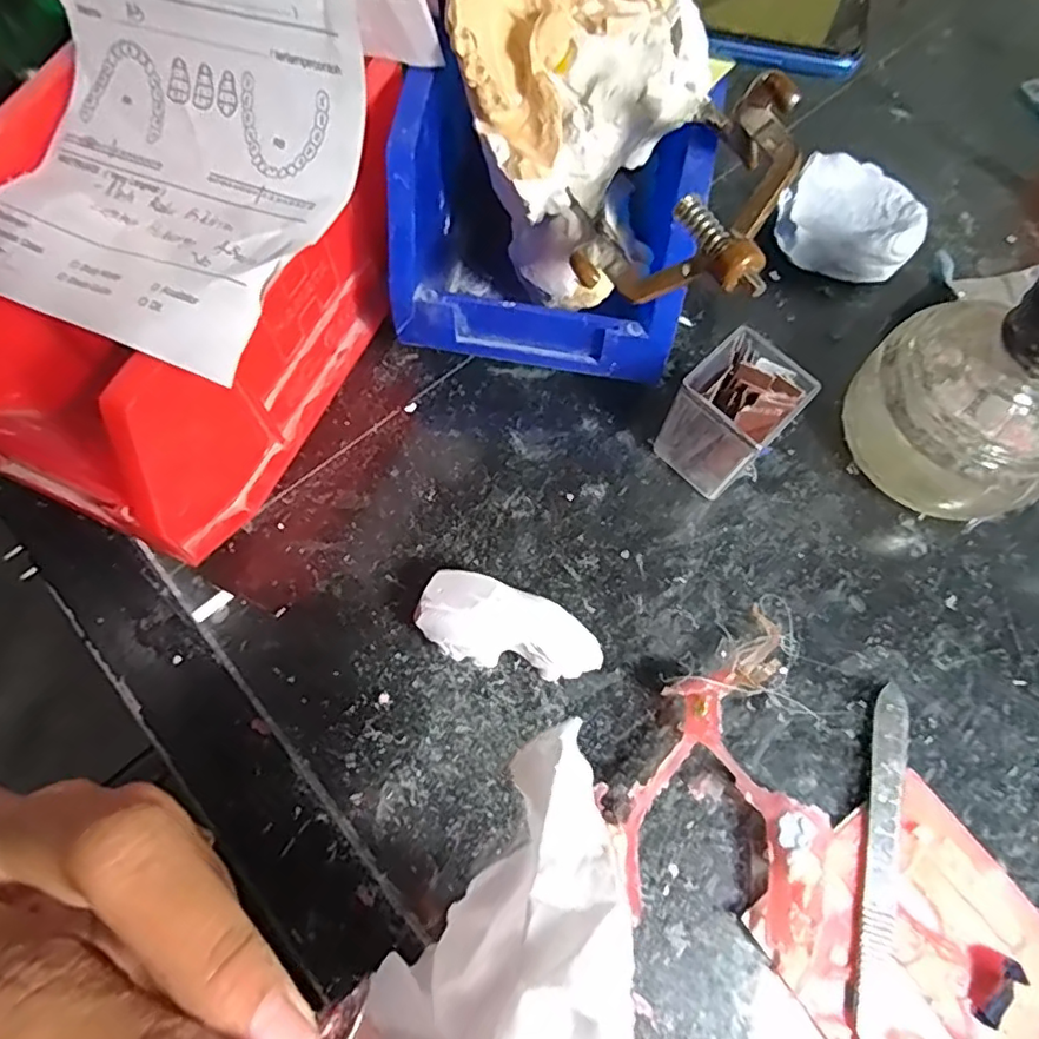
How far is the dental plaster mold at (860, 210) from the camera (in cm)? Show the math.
Edge pixels: (775, 218), (928, 217)
Physical size ≈ 6.8 cm
Size in the image = √((928 − 775)² + (218 − 217)²) = 153 px
Focal length ≈ 670 px
Depth = focal length × physical size ÷ size in the image = 670 × 6.8 ÷ 153 = 29.8 cm
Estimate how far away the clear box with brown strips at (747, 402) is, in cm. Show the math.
Edge pixels: (780, 350), (674, 471)
Physical size ≈ 5.8 cm
Size in the image = √((780 − 674)² + (471 − 350)²) = 161 px
Depth = focal length × physical size ÷ size in the image = 670 × 5.8 ÷ 161 = 24.1 cm
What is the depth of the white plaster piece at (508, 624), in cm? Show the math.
Edge pixels: (419, 597), (601, 666)
Physical size ≈ 6.6 cm
Size in the image = √((601 − 419)² + (666 − 597)²) = 195 px
Depth = focal length × physical size ÷ size in the image = 670 × 6.6 ÷ 195 = 22.7 cm
